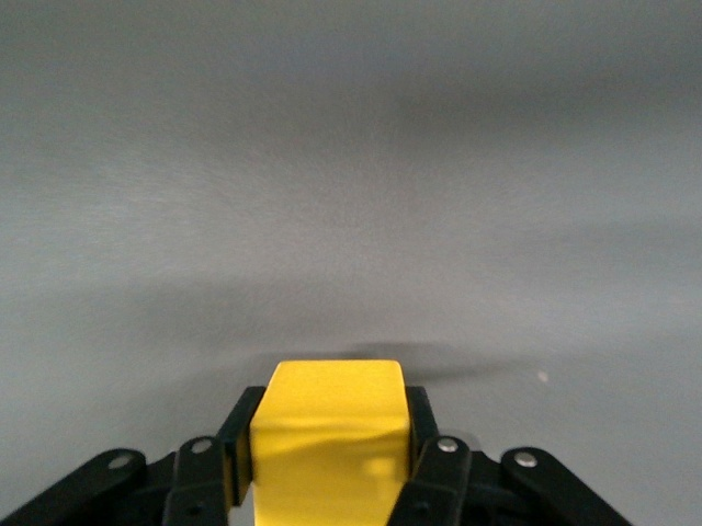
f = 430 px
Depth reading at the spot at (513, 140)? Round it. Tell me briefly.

Roughly 20 cm from the viewpoint.

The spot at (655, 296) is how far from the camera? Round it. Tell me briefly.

Roughly 21 cm from the viewpoint.

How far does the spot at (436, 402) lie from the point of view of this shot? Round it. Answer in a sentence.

It's roughly 22 cm from the lens.

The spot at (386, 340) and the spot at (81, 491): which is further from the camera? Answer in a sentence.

The spot at (386, 340) is further away.

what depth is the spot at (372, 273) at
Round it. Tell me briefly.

Estimated at 21 cm.

